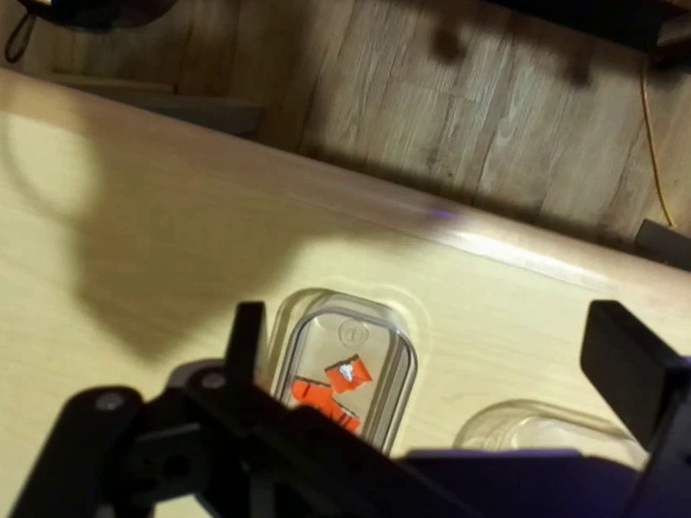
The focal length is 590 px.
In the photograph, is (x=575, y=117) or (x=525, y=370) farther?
(x=575, y=117)

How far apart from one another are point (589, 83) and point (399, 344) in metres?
0.87

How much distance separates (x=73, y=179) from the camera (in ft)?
1.33

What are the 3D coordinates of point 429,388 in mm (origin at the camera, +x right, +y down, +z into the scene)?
(60, 93, 420)

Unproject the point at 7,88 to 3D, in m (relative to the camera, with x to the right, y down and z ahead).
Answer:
(-0.233, -0.118, 0.395)

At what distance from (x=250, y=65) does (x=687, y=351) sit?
93.4 centimetres

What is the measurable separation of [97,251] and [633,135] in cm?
100.6

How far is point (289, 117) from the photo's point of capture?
113.8cm

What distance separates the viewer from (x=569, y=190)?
1134 millimetres

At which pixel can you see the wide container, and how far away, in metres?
(499, 419), 0.420 metres

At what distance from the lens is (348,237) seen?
1.307ft

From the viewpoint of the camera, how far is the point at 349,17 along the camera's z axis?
3.558 ft

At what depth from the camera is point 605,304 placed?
156 millimetres

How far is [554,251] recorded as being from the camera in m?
0.39

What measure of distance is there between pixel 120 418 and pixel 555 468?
2.89 inches

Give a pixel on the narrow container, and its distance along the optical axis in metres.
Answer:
[328, 338], 0.417 metres

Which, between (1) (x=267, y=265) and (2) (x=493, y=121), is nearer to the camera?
(1) (x=267, y=265)

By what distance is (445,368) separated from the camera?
415 mm

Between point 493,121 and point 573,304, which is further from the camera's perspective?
point 493,121
